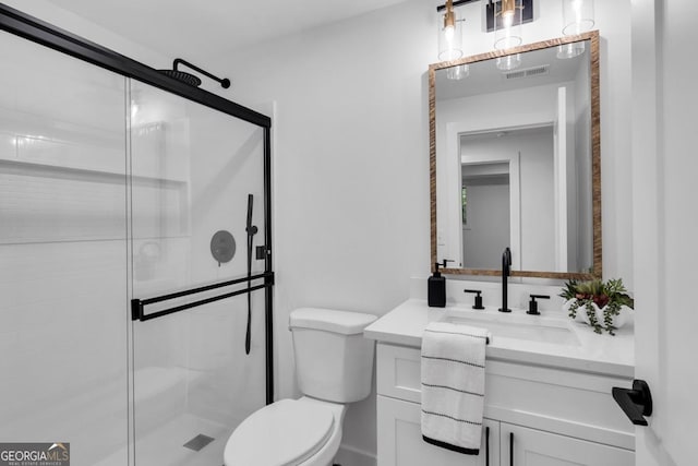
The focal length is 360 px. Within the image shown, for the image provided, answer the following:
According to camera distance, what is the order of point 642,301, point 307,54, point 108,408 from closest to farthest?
1. point 642,301
2. point 108,408
3. point 307,54

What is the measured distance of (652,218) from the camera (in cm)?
56

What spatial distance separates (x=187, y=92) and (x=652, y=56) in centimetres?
158

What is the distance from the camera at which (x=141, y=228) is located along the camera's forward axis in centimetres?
141

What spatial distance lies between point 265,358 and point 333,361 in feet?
1.91

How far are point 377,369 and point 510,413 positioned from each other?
0.45 m

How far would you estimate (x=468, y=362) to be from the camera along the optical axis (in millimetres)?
1107

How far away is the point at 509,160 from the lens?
5.16 feet

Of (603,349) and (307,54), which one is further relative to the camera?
(307,54)

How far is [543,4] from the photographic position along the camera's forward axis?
4.96 ft

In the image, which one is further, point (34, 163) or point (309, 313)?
point (309, 313)

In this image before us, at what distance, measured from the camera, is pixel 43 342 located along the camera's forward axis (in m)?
1.19

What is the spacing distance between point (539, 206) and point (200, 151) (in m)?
1.54

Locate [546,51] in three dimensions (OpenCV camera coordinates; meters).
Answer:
(0.83, -0.76, 1.49)

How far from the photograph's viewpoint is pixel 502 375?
1.11 metres

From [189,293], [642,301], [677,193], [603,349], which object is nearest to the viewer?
[677,193]

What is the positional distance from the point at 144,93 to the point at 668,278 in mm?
1650

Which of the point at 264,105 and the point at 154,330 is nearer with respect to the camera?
the point at 154,330

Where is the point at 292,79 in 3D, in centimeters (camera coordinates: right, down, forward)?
(-32, -88, 204)

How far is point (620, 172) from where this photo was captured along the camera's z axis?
1.37 m

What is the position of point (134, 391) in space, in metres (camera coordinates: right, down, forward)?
(-0.84, 0.62, 1.39)

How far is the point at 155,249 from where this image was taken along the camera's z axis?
146 centimetres

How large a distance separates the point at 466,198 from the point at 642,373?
1.10m
